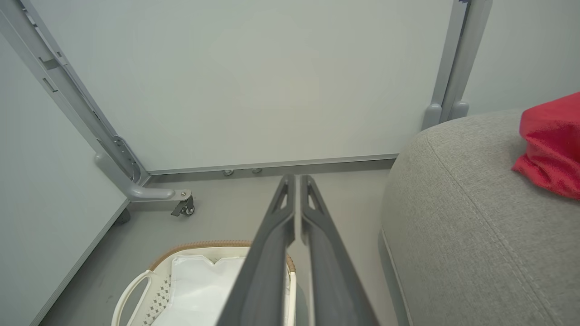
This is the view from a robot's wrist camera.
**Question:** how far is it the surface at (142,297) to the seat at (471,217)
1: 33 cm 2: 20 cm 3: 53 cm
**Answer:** 3

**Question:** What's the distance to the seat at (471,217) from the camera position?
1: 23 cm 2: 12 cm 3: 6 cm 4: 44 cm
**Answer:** 1

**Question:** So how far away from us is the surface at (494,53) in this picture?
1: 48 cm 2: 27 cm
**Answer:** 1

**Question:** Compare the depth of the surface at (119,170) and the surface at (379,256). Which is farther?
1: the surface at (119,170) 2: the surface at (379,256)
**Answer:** 1

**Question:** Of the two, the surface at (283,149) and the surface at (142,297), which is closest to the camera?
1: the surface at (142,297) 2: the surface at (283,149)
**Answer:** 1

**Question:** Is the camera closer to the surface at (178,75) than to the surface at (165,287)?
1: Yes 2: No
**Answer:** 2

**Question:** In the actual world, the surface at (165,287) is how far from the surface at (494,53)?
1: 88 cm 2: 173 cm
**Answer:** 1

